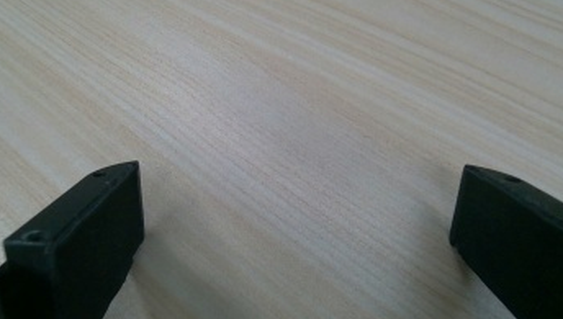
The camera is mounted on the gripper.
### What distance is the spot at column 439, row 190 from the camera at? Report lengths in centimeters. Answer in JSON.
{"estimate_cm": 11.2}

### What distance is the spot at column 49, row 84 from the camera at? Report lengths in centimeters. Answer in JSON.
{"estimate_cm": 12.3}

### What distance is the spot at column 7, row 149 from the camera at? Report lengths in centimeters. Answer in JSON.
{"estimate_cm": 11.0}

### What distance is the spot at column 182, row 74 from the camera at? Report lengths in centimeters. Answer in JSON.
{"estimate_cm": 12.7}

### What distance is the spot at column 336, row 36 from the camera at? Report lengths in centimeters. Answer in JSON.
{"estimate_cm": 13.8}

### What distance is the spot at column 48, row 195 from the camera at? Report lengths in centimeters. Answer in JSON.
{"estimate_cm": 10.5}

